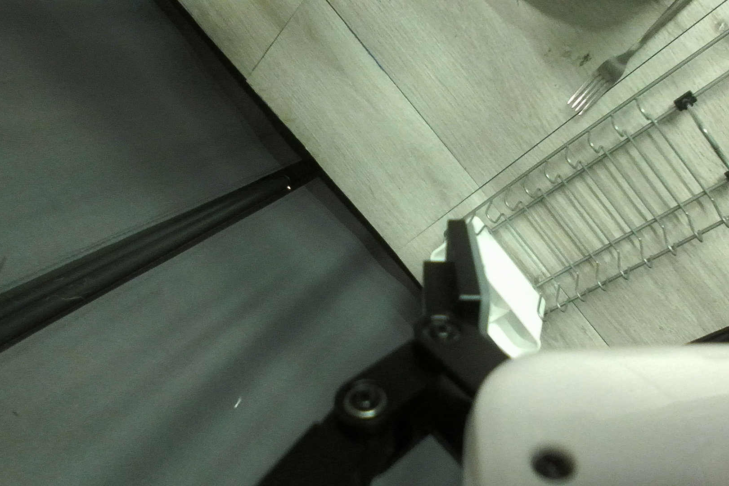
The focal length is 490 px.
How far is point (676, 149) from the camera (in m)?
0.498
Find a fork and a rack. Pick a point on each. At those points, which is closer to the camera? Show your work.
Fork: pixel (607, 74), depth ≈ 49.4 cm
Rack: pixel (604, 208), depth ≈ 54.9 cm
Comparison: 49.4 < 54.9
Closer to the camera: fork
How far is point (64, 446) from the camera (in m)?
0.370
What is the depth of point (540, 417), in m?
0.071
